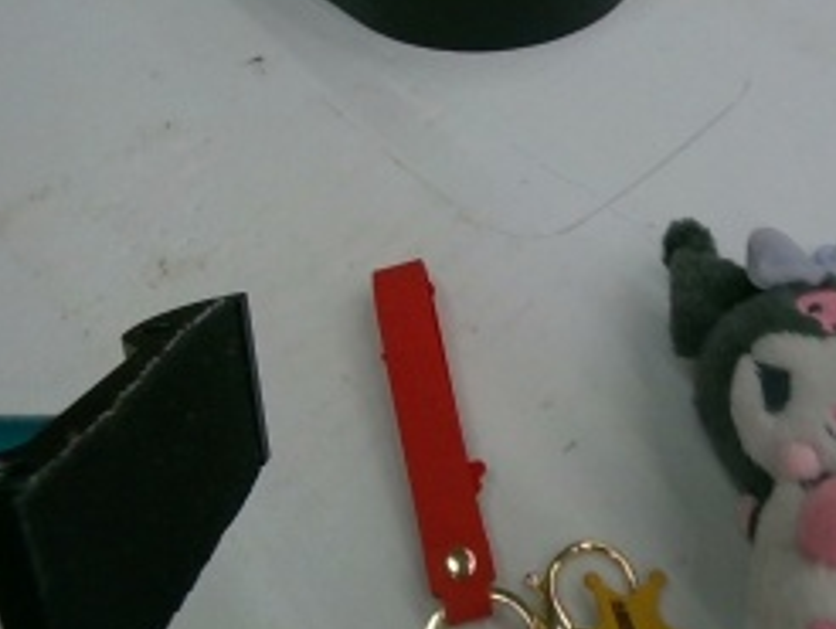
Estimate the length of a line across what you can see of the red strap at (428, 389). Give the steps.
Actual size: about 10.5 cm
Endpoints: (403, 266), (475, 619)
Size in pixels = sqrt((475 - 403)^2 + (619 - 266)^2) = 360 px
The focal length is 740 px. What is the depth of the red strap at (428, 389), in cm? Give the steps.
Distance from the camera = focal length * actual size / size in pixels = 740 * 10.5 / 360 = 21.6 cm
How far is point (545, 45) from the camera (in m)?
0.322
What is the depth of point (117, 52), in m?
0.325
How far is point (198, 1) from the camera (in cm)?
34.8
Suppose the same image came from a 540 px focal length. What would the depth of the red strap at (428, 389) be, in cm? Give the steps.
Distance from the camera = focal length * actual size / size in pixels = 540 * 10.5 / 360 = 15.8 cm
